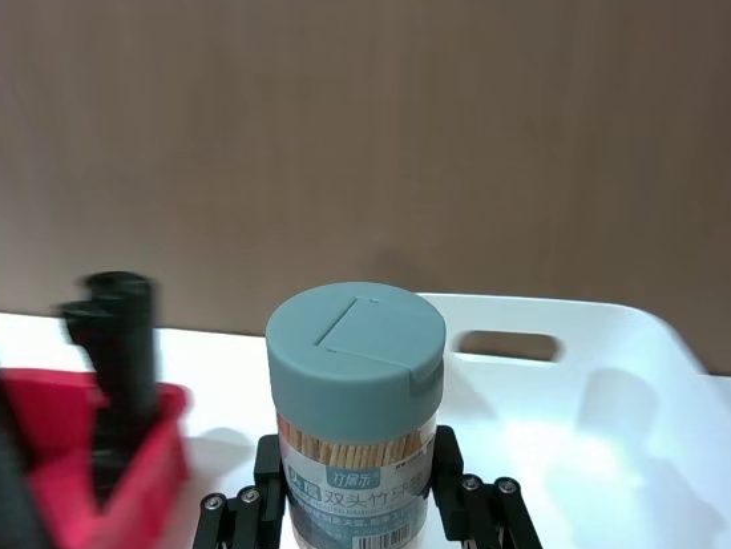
**What's the distance between the surface at (302,39) and the lid at pixel (355,340)? (Unit: m) Just the number.**
0.339

**Distance between the surface at (499,533) and the surface at (398,210) please
(Unit: m) Just the number.**
0.346

**camera to the lid at pixel (355,340) distance pls
(Unit: m) Just the number.**
0.123

**How far from the surface at (503,430) is the surface at (432,87)? (Unit: m) Just the number.**
0.276

**Distance of the surface at (503,430) from camera < 0.56 m? Answer yes or no.**
Yes

**Pick the nearer of the surface at (279,226) and the surface at (336,423).**
surface at (336,423)

**Hey, which is nearer the camera, the surface at (499,533) or the surface at (302,39)?**
surface at (499,533)

**Let me check the distance from the surface at (336,423) to the surface at (279,226). (Unit: m) Just the number.**
0.378

